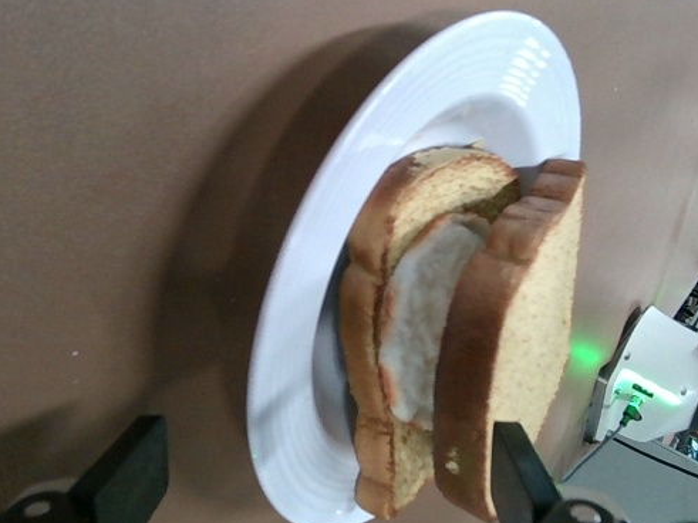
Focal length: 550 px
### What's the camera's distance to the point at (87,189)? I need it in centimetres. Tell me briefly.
Seen from the camera, the point at (87,189) lies at a depth of 13.7 centimetres.

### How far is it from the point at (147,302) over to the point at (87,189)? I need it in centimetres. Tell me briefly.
Between the point at (147,302) and the point at (87,189), the distance is 3.9 centimetres.

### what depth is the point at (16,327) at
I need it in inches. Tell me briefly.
The estimated depth of the point at (16,327) from the camera is 5.4 inches.

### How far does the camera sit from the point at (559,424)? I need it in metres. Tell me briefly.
In this image, the depth of the point at (559,424) is roughly 0.646 metres.

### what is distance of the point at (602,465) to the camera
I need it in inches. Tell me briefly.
Along the camera's viewing axis, the point at (602,465) is 32.5 inches out.

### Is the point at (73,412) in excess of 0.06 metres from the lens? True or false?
True

